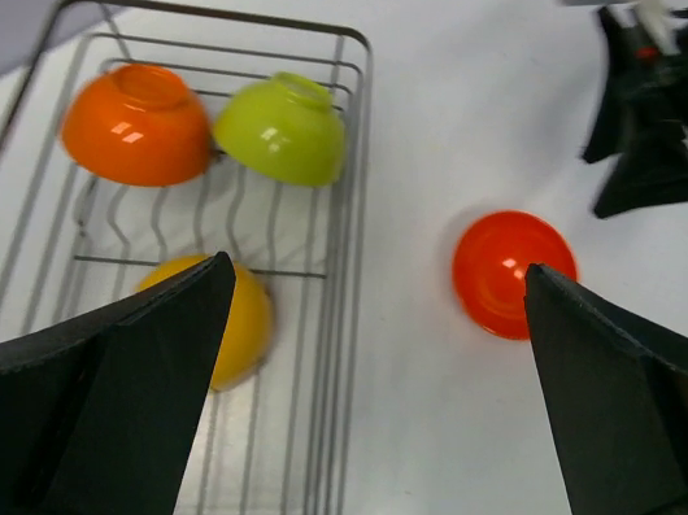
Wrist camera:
Q: Is the pixel column number of the red-orange bowl @ (505, 241) lower than that of the image's centre column?
A: no
Q: Would the red-orange bowl @ (505, 241) be in the half of this photo touching the neighbouring image if the neighbour went on the right?
A: yes
